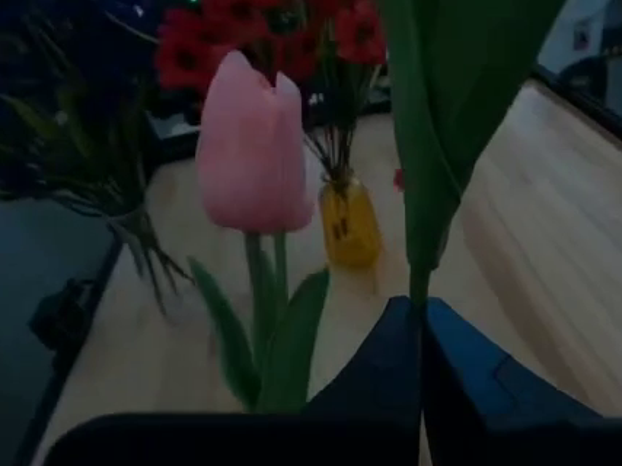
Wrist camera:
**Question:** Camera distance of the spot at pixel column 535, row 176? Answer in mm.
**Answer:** 598 millimeters.

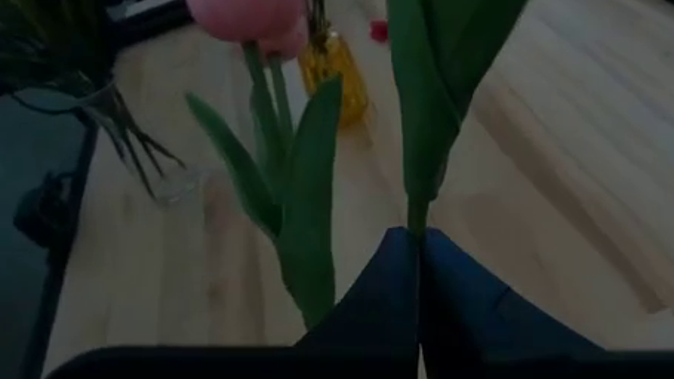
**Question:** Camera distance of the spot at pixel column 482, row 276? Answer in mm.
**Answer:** 79 millimeters.

